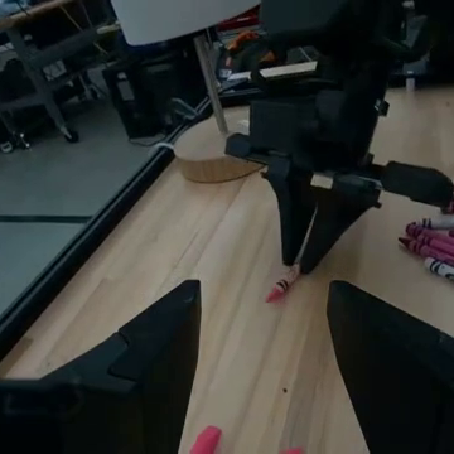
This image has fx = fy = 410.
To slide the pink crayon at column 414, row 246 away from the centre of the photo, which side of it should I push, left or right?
Left.

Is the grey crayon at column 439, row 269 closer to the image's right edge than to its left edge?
Yes.

